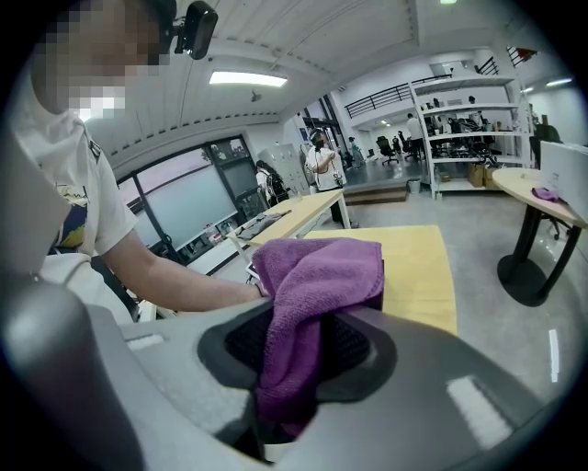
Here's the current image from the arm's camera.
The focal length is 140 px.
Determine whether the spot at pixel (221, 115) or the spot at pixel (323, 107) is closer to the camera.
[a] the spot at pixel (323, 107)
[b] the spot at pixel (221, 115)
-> b
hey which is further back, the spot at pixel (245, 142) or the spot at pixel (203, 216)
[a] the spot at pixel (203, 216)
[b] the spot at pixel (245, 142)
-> b
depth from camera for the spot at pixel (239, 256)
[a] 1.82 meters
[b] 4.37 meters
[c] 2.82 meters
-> c
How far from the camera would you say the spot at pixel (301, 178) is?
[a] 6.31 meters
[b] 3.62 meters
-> b
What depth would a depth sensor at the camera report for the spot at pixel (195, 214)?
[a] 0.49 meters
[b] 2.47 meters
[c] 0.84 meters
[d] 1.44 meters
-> b
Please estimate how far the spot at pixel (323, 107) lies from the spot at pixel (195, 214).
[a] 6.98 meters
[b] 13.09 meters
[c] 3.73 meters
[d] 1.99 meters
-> a
